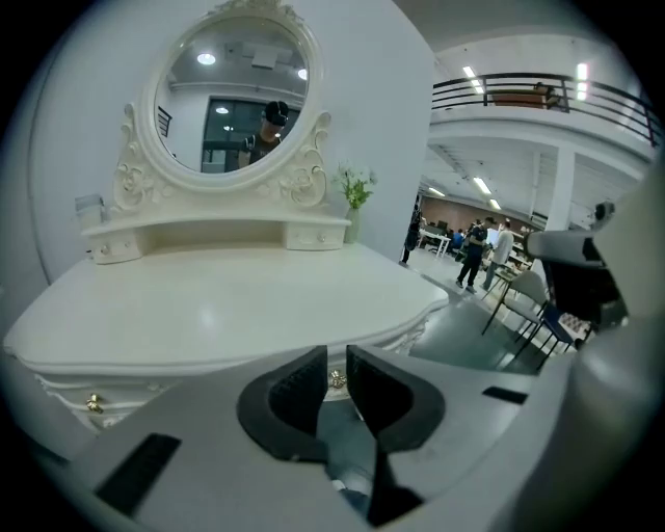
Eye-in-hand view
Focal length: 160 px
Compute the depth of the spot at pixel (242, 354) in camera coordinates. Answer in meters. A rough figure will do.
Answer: 0.13
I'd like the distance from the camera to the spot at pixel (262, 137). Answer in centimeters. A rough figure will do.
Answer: 34
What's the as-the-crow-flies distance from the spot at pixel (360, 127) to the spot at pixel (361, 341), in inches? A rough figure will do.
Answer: 26
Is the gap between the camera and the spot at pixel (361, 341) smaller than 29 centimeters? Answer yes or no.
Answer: Yes.
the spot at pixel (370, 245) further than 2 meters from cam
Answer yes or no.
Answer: No.
